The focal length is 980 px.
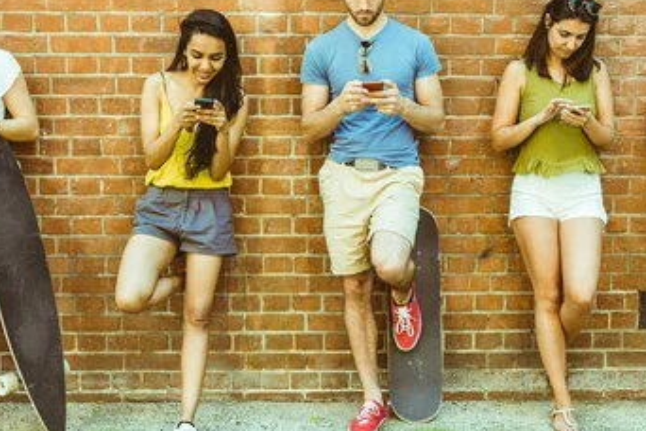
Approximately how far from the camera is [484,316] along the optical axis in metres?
4.97

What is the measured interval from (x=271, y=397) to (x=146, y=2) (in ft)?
6.75

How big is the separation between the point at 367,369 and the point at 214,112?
4.72 ft

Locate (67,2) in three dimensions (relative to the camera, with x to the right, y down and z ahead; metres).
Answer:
(-1.22, -1.02, 4.76)

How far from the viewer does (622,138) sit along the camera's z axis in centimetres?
482

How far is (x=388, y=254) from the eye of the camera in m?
4.38

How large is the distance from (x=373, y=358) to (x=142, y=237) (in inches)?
48.8

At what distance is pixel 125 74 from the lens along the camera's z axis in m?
4.81

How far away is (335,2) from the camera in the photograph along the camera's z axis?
474cm

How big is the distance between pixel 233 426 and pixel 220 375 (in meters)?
0.36

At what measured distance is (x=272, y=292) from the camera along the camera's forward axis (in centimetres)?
497

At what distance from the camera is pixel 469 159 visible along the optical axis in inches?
191

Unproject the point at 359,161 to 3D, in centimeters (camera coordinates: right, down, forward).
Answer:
(17, -25, 456)

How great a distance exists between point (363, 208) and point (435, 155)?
1.81 feet

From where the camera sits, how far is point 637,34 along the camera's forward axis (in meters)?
4.75

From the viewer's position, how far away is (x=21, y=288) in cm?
462

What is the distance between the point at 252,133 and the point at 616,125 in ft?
5.93

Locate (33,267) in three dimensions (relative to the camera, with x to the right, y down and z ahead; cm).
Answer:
(-136, 24, 469)
